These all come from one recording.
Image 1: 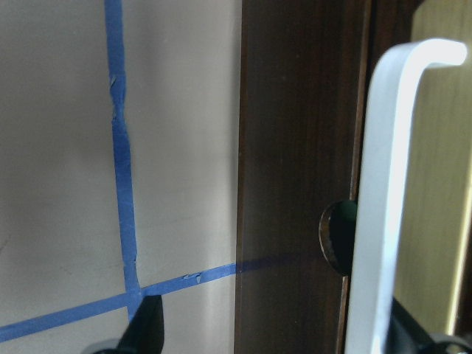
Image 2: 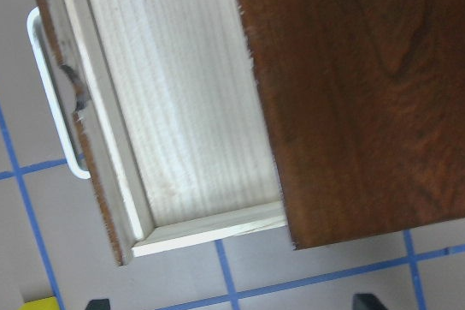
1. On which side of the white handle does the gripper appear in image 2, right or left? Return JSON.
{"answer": "right"}
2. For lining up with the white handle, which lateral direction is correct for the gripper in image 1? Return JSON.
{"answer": "right"}
